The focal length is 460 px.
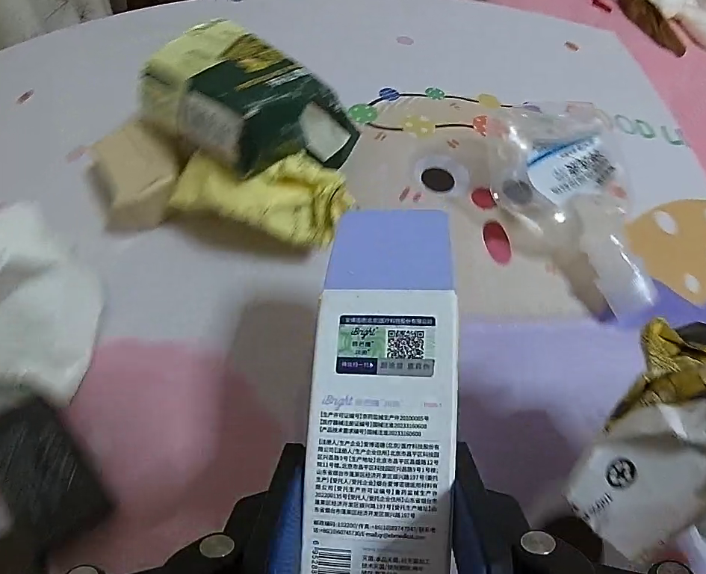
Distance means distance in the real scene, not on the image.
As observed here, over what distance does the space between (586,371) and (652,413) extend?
0.101m

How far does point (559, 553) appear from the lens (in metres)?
0.065

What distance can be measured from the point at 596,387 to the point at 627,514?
0.328ft

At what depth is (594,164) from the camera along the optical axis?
196mm

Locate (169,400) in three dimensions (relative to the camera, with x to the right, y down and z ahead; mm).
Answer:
(-74, 44, 169)

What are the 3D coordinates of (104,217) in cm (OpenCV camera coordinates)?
(-12.6, -3.9, 20.9)

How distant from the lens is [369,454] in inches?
3.59

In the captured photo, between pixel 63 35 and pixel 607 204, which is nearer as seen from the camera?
pixel 607 204

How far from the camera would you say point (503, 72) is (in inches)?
11.16

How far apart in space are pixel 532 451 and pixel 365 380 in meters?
0.107

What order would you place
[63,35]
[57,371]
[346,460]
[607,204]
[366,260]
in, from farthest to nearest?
[63,35]
[607,204]
[57,371]
[366,260]
[346,460]

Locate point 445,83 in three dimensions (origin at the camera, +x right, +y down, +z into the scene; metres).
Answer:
(0.057, -0.132, 0.270)

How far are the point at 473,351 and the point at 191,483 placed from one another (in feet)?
0.409

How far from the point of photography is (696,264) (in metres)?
0.221

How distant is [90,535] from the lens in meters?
0.140

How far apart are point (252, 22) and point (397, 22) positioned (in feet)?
0.349

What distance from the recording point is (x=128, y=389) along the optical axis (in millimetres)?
170

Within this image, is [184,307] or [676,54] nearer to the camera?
[184,307]

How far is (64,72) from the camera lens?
27.4 cm

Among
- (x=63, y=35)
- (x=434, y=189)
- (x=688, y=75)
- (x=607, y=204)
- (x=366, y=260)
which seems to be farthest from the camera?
(x=688, y=75)

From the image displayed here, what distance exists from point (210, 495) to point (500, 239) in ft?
0.562

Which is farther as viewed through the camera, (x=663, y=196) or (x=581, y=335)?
(x=663, y=196)

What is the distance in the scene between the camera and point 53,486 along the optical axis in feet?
0.445
